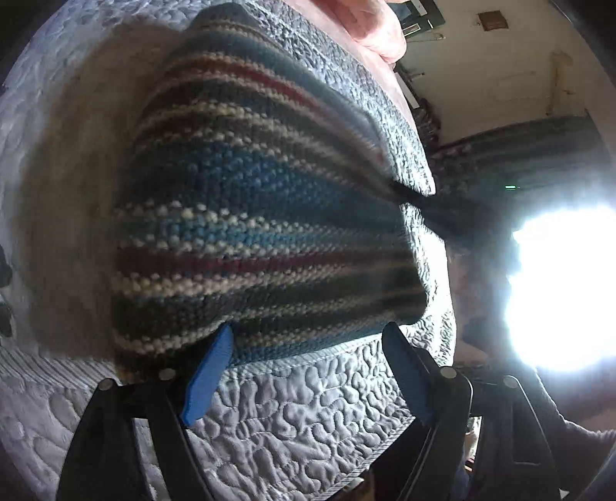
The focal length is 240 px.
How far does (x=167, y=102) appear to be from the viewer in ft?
0.227

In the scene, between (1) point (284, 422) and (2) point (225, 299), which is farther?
(1) point (284, 422)

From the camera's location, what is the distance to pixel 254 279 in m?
0.104

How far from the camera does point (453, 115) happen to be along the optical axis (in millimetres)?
1717

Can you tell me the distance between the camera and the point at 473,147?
1.802m

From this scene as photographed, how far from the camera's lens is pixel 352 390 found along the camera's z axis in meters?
0.208

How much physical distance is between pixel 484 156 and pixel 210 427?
2725 millimetres

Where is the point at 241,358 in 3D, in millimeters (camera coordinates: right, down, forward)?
(-35, 50, 111)

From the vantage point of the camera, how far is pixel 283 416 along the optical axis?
0.140 metres

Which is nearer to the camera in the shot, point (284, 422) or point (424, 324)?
point (284, 422)

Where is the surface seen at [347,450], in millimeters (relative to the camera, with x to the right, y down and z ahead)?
(38, 188, 177)

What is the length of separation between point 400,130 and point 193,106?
1.907 ft

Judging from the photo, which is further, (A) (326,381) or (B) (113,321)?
(A) (326,381)

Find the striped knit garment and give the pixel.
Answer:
[262, 216]

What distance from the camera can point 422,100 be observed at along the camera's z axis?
4.920 feet

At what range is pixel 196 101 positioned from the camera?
0.071m

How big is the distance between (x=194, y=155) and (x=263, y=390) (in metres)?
0.138

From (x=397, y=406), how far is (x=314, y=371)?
0.577 ft

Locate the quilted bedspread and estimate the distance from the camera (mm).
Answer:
(293, 420), 146 mm
